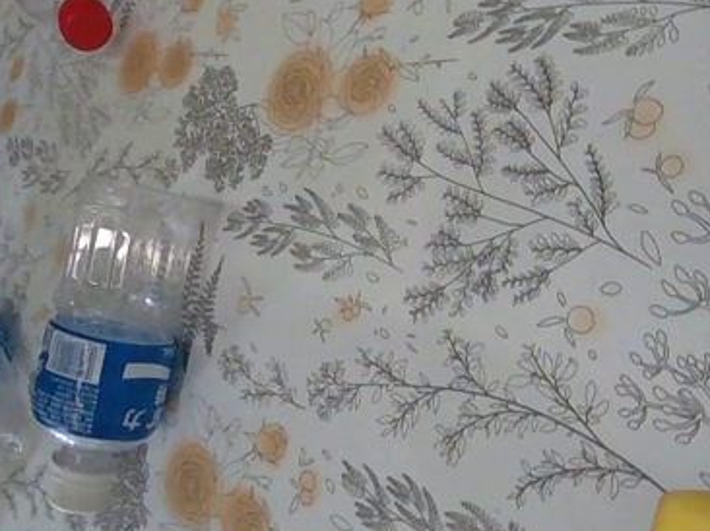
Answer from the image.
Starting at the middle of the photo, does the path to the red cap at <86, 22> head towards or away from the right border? away from
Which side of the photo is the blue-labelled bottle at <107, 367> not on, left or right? right
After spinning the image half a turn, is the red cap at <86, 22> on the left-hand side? no
